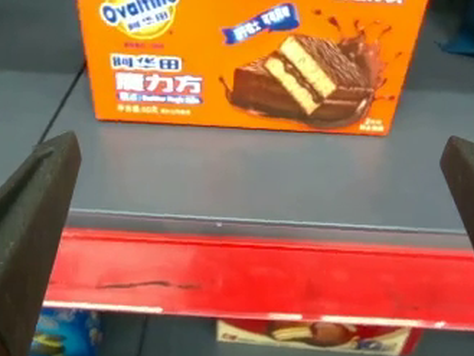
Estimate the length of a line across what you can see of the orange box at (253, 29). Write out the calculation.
Physical size ~ 16.5 cm
Endpoints: (81, 20), (415, 38)
Size in pixels = sqrt((415 - 81)**2 + (38 - 20)**2) = 334 px
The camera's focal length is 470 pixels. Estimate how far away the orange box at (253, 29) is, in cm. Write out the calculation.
Depth = focal length * physical size / size in pixels = 470 * 16.5 / 334 = 23.2 cm
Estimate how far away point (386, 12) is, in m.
0.227
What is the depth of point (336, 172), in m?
0.248
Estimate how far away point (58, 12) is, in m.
0.394
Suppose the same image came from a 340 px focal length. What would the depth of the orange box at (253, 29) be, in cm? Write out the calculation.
Depth = focal length * physical size / size in pixels = 340 * 16.5 / 334 = 16.8 cm
